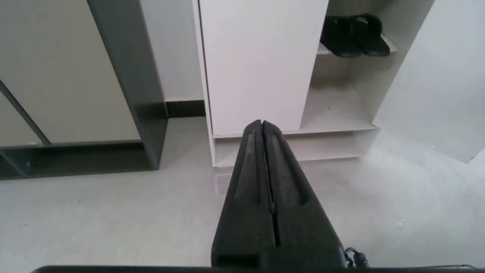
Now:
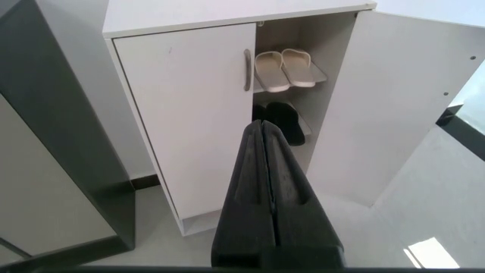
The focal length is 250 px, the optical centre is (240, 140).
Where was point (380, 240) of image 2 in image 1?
[465, 217]
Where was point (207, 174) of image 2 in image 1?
[259, 67]
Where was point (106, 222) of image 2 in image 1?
[131, 114]
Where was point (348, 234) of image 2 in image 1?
[419, 202]
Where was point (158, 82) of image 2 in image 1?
out of view
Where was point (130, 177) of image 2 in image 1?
[165, 99]
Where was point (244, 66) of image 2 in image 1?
out of view
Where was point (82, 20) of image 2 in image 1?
out of view
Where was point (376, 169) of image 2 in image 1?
out of view
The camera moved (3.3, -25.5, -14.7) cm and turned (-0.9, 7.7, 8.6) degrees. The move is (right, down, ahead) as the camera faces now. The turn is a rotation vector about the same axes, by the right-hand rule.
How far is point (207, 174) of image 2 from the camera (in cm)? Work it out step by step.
Match in image 1: (259, 67)
Lens distortion: small
With the camera's turn undone = (259, 67) rotated by (0.9, -7.7, -8.6) degrees = (214, 63)
Parallax in y = 63 − 174 = -111 px
Pixels from centre = 63 − 140 = -77 px
Depth = (focal length × move down − pixels from centre × move ahead) / parallax = (250 × (-25.5) − (-77) × (-14.7)) / (-111) = (-6375 − 1131.9) / (-111) = -7506.9 / (-111) = 67.6 cm
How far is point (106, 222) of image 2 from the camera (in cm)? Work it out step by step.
Match in image 1: (131, 114)
Lens distortion: small
With the camera's turn undone = (131, 114) rotated by (0.9, -7.7, -8.6) degrees = (85, 128)
Parallax in y = 128 − 222 = -94 px
Pixels from centre = 128 − 140 = -12 px
Depth = (focal length × move down − pixels from centre × move ahead) / parallax = (250 × (-25.5) − (-12) × (-14.7)) / (-94) = (-6375 − 176.4) / (-94) = -6551.4 / (-94) = 69.7 cm
